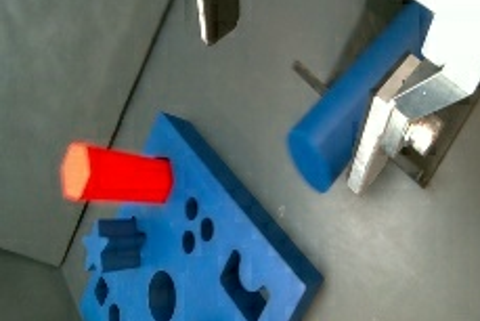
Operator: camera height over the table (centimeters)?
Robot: It's 31.9 centimeters up.
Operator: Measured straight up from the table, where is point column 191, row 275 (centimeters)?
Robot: Its height is 4.9 centimeters.
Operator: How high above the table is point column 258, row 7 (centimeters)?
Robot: It's 0.0 centimeters up.
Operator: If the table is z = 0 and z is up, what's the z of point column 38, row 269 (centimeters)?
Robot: Its height is 3.0 centimeters.
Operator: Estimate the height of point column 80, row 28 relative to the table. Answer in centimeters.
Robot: Its height is 7.2 centimeters.
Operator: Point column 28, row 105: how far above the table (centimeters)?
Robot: Its height is 9.1 centimeters.
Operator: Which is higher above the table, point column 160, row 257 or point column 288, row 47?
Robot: Point column 160, row 257 is higher.
